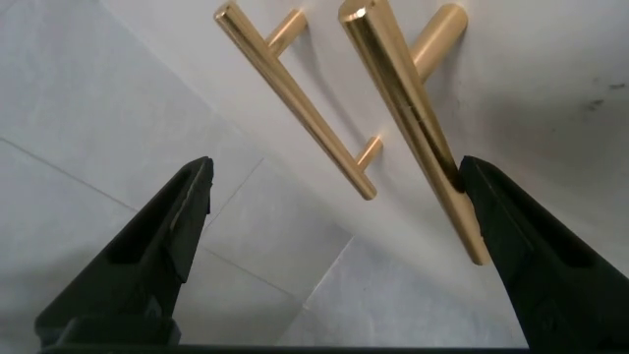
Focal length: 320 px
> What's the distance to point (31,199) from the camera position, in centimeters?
44.0 cm
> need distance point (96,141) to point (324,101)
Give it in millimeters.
390 mm
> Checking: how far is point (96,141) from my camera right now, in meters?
0.456 m
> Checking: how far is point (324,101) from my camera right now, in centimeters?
22.5 cm
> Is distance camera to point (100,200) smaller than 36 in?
Yes
